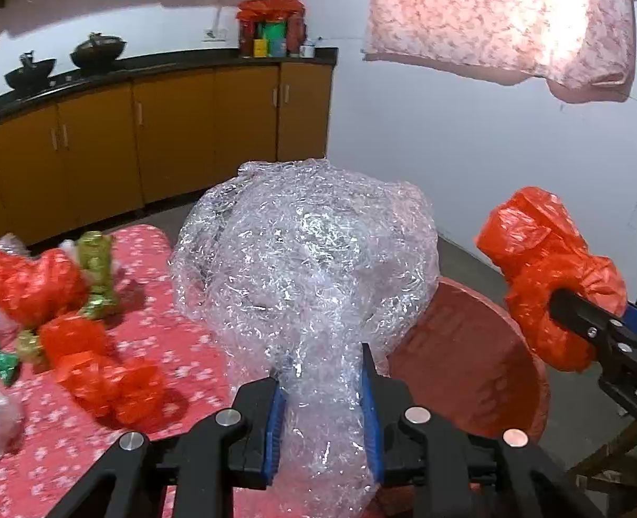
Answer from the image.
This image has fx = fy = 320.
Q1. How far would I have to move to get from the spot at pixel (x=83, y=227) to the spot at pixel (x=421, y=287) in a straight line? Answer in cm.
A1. 178.5

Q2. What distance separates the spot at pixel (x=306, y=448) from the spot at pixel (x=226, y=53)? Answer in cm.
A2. 233.8

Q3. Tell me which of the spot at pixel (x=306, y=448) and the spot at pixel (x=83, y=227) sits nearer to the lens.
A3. spot at pixel (x=306, y=448)

